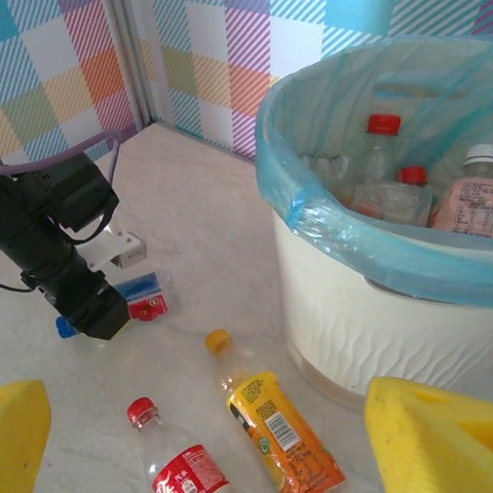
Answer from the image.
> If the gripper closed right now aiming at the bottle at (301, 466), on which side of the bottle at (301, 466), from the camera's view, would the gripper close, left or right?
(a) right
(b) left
b
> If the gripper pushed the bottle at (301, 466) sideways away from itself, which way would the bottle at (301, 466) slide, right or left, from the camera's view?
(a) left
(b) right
b
